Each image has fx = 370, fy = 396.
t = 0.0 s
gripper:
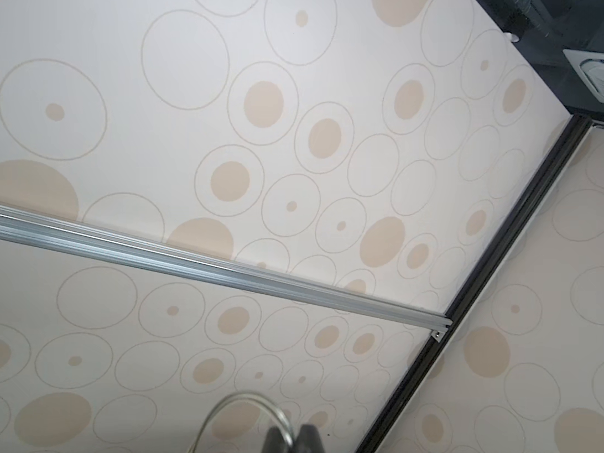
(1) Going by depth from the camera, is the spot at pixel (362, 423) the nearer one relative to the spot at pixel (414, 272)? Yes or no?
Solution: No
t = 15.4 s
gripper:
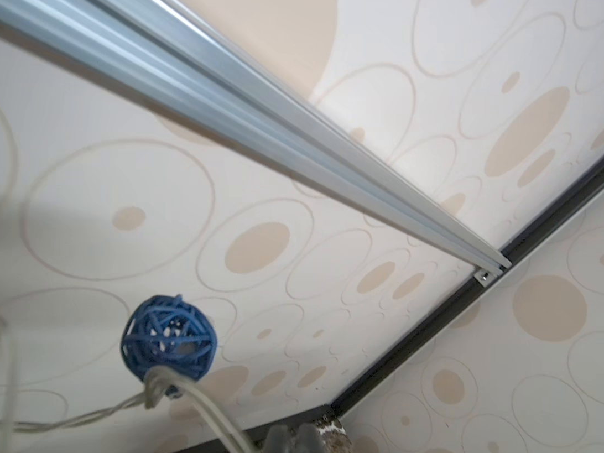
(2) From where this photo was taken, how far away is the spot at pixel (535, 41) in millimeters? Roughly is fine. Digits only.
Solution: 300
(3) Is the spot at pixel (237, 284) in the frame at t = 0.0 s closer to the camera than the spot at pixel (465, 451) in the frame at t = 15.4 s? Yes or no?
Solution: Yes
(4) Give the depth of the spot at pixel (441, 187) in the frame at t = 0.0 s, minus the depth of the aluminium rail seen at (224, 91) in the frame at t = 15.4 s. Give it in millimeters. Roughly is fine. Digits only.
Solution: 590
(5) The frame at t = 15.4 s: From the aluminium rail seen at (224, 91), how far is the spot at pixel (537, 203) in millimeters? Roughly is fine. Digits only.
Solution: 616
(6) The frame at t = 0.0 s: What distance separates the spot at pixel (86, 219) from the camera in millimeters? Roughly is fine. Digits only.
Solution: 477
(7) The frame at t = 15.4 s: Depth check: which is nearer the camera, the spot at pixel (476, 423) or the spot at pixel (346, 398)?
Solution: spot at pixel (476, 423)
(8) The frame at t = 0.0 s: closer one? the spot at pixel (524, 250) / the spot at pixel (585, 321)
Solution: spot at pixel (585, 321)
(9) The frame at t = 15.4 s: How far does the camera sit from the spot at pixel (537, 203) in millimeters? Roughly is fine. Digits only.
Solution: 610
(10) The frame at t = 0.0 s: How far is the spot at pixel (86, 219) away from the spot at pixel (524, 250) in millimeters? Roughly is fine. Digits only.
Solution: 869
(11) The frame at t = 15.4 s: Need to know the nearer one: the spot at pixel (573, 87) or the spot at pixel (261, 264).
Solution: spot at pixel (261, 264)
